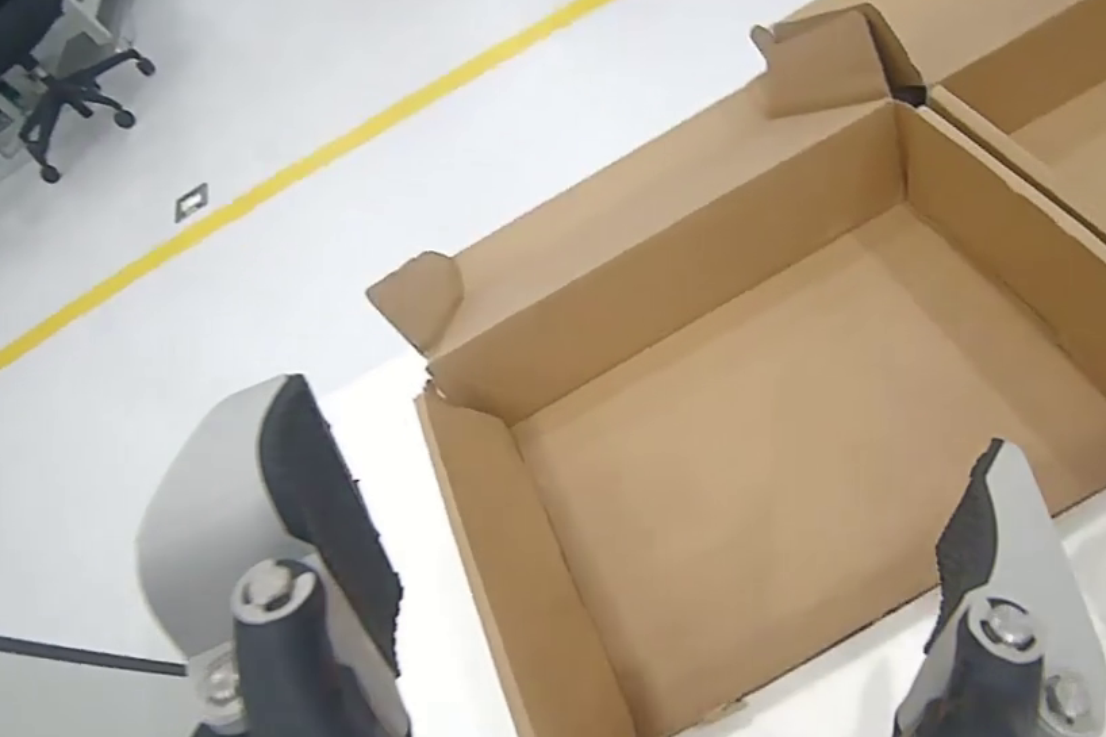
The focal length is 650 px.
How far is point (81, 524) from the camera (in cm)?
153.1
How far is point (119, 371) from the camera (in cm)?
173.5
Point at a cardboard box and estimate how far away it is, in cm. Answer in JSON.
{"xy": [710, 406], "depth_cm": 37.8}
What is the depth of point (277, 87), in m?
2.152
